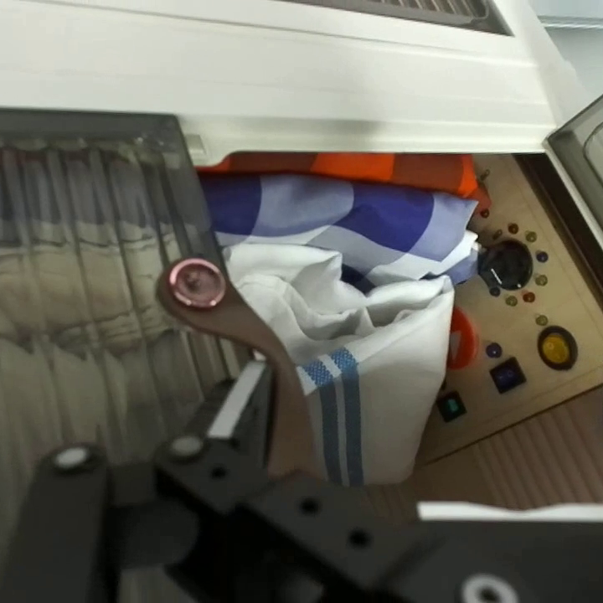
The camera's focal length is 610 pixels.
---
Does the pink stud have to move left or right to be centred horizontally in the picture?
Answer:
Right
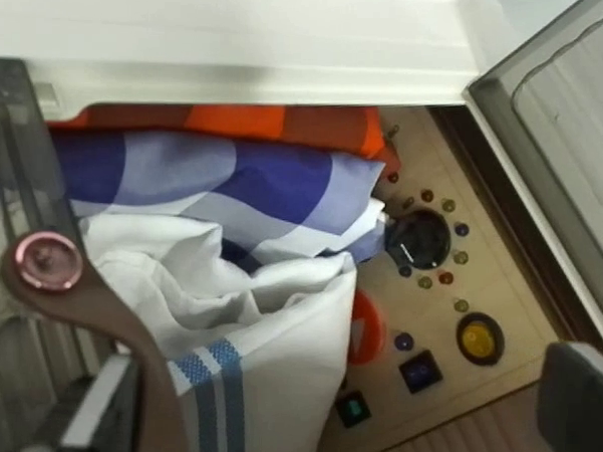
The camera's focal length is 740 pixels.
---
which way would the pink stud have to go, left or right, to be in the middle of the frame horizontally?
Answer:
Right
